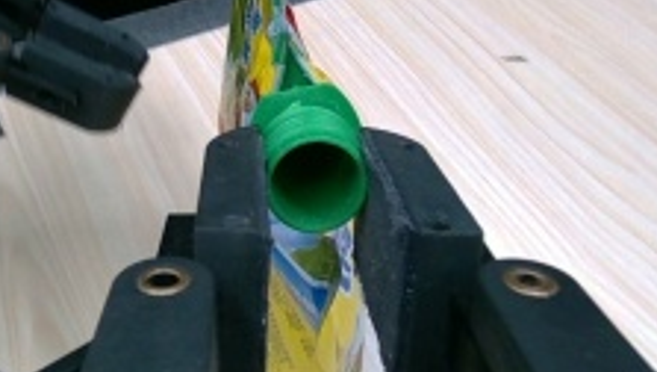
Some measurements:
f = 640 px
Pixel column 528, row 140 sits 37 cm from the camera.
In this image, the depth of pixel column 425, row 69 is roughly 40 cm.
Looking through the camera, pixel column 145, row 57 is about 22 cm away.
